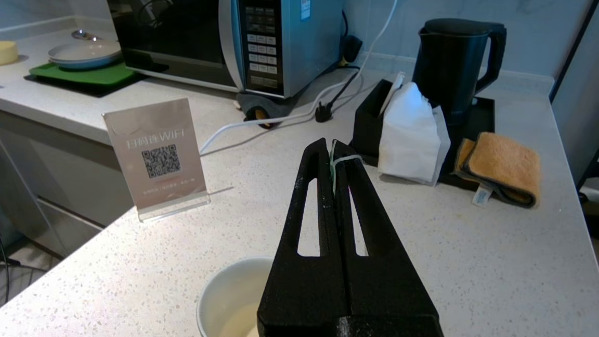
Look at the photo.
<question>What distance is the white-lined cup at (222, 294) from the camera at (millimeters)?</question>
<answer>I'd estimate 285 millimeters.</answer>
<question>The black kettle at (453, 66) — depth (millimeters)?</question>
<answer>Looks like 616 millimeters.</answer>
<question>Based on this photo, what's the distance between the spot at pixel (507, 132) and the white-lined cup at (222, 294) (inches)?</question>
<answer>~24.7 inches</answer>
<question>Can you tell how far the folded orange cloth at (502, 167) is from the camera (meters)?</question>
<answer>Estimated at 0.516 meters.</answer>
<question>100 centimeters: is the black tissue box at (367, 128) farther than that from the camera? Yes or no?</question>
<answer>No</answer>
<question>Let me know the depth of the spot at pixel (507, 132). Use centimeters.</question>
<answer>The depth is 65.6 centimeters.</answer>
